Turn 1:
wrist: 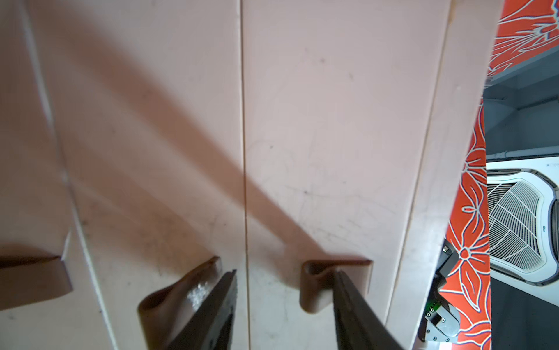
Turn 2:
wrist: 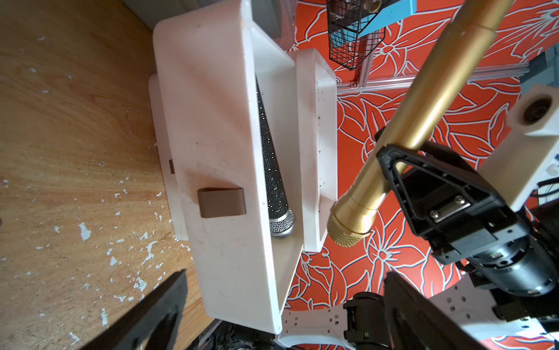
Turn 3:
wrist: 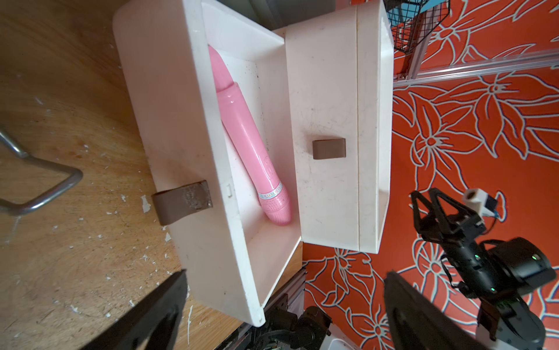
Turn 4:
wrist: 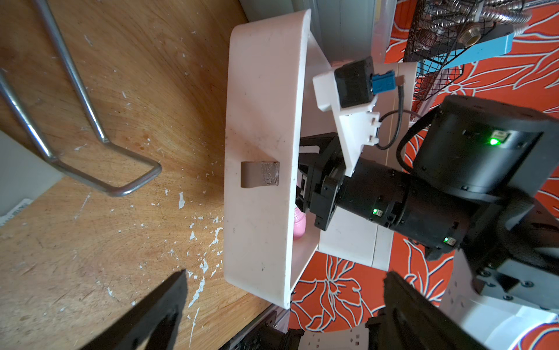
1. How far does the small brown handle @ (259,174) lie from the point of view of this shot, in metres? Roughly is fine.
0.16 m
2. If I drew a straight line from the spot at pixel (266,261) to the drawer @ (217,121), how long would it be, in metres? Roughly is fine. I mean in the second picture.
0.11 m
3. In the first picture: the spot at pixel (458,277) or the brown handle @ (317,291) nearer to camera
The brown handle @ (317,291)
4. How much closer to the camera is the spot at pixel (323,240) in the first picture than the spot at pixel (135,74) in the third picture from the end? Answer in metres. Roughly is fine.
0.19 m
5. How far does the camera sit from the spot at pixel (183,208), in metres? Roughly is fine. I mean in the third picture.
0.14 m
